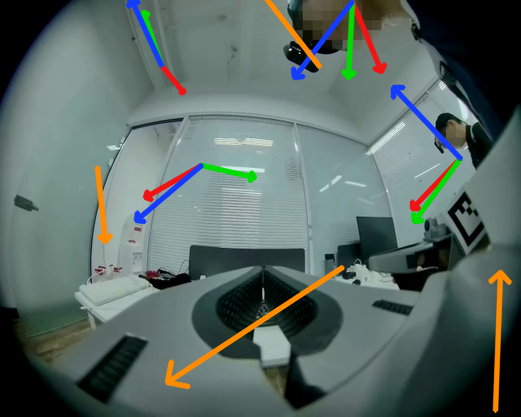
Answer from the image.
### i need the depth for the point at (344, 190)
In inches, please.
41.0 inches

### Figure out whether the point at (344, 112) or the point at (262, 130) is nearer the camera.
The point at (262, 130)

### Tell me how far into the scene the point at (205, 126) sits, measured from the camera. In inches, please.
42.2 inches

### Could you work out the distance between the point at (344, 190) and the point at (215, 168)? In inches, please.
46.8 inches

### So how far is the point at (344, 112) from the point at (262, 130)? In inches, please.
63.5 inches

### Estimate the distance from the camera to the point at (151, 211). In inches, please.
29.4 inches

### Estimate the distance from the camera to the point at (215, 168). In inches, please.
37.0 inches

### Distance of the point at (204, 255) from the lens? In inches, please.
28.2 inches

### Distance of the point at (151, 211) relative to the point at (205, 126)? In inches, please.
38.3 inches

